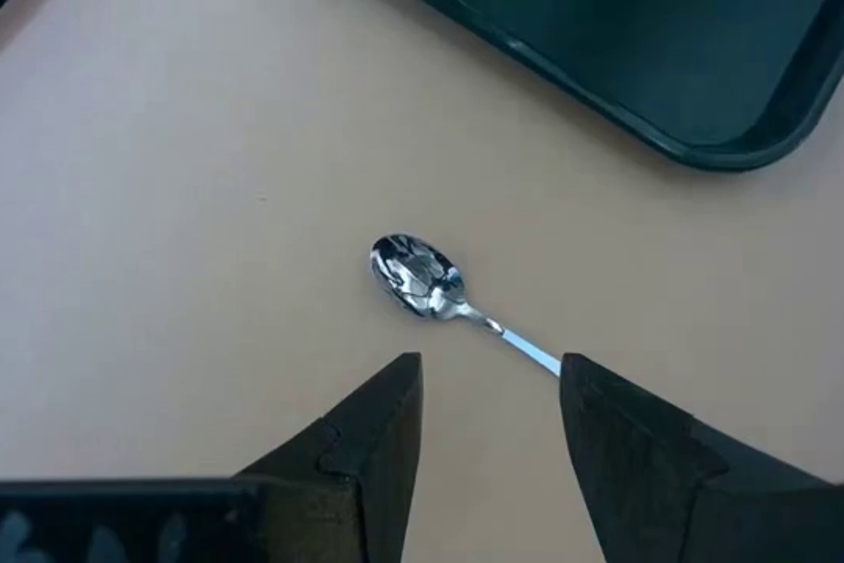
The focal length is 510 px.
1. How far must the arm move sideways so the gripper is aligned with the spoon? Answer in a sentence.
In the left-right direction, the spoon is displaced from the claw by 1.0 in to the left.
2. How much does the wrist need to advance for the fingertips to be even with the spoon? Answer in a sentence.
Depth-wise, along the approach, the spoon lies in front of the fingers by 5.9 in.
